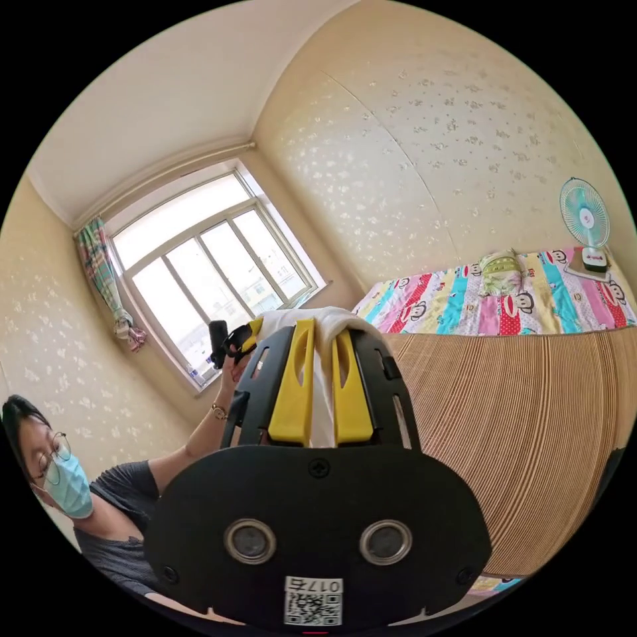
[request] How much distance separates the camera from the spot at pixel 386,418? [millimetres] Roughly is fine.
[reply] roughly 63 millimeters
[request] How much distance separates the camera from the spot at pixel 444,232? [millimetres] Roughly is fine.
[reply] roughly 1080 millimeters
[request] How much distance separates the camera from the spot at pixel 363,162? [millimetres] Roughly is fine.
[reply] roughly 1133 millimeters
[request] How much distance separates the camera from the spot at pixel 261,225? [millimetres] Roughly is fine.
[reply] roughly 1981 millimeters
[request] How much distance separates the camera from the spot at pixel 209,262? [millimetres] Roughly is fine.
[reply] roughly 1656 millimeters
[request] How much distance separates the camera from the spot at pixel 436,431? [millimetres] Roughly is fine.
[reply] roughly 479 millimeters
